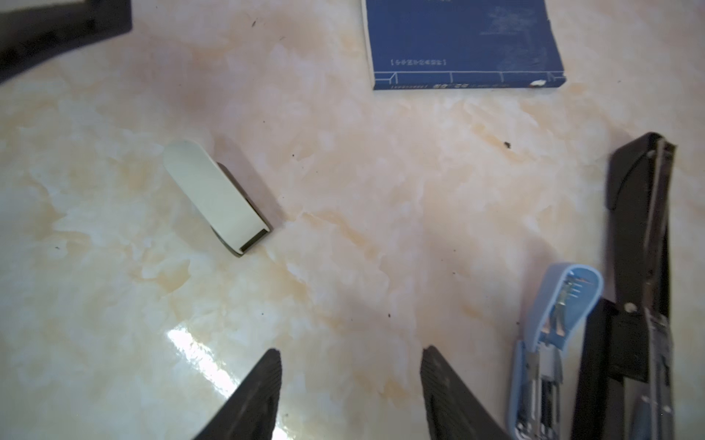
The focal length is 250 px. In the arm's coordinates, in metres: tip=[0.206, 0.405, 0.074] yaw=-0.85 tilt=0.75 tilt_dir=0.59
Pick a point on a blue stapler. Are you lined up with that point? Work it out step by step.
Blue stapler: at (561, 316)
Where the gripper would land, going straight down: (335, 333)
Offset right in the image ≈ 0.145 m
Offset up in the image ≈ 0.009 m
Image right, in the arm's axes = (cos(yaw), sin(yaw)) = (cos(-0.85), sin(-0.85)) = (0.660, -0.751)
Image up, in the arm's axes = (-sin(yaw), cos(yaw)) = (0.751, 0.660)
Move = offset right × image right + offset up × image up = 0.145 × (0.660, -0.751) + 0.009 × (0.751, 0.660) = (0.102, -0.103) m
New position = tip + move = (0.206, 0.405) + (0.102, -0.103) = (0.308, 0.302) m
Distance to move = √(0.102² + (-0.103)²) = 0.145 m
Lined up (within 0.02 m)? 0.145 ≥ 0.02, so no
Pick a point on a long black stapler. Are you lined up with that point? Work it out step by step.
Long black stapler: at (641, 267)
Where the gripper would land, going straight down: (335, 333)
Offset right in the image ≈ 0.212 m
Offset up in the image ≈ 0.038 m
Image right, in the arm's axes = (cos(yaw), sin(yaw)) = (cos(-0.85), sin(-0.85)) = (0.660, -0.751)
Image up, in the arm's axes = (-sin(yaw), cos(yaw)) = (0.751, 0.660)
Move = offset right × image right + offset up × image up = 0.212 × (0.660, -0.751) + 0.038 × (0.751, 0.660) = (0.168, -0.134) m
New position = tip + move = (0.206, 0.405) + (0.168, -0.134) = (0.374, 0.271) m
Distance to move = √(0.168² + (-0.134)²) = 0.215 m
Lined up (within 0.02 m)? 0.215 ≥ 0.02, so no
